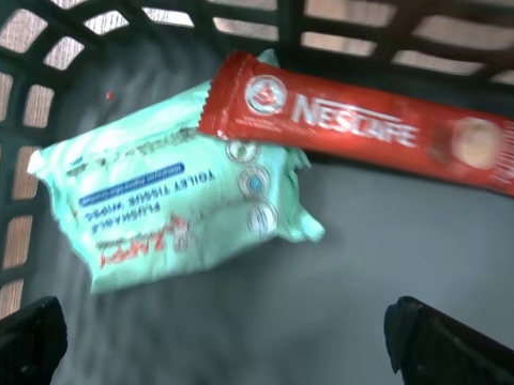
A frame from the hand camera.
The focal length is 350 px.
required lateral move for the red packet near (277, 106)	right
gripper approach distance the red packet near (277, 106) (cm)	5
